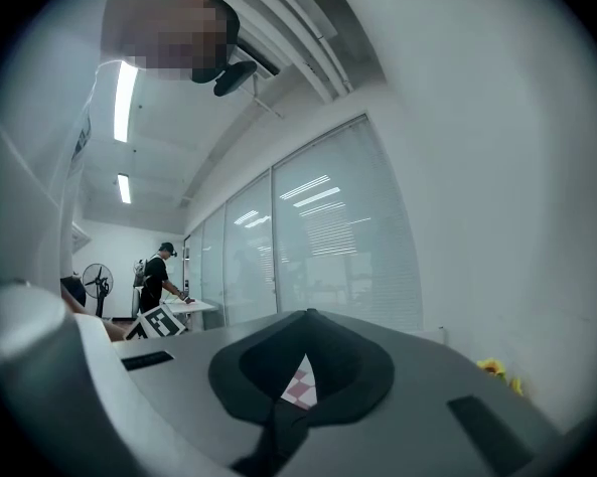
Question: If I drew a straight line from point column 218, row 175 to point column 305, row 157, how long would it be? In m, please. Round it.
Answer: 2.05 m.

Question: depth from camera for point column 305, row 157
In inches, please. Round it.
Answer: 52 in.

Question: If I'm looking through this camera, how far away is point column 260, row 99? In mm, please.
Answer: 1582 mm.

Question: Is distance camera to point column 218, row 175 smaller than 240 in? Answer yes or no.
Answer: Yes.

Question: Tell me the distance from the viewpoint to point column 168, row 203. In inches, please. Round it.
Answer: 134 in.

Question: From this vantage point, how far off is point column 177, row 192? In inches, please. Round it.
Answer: 122 in.

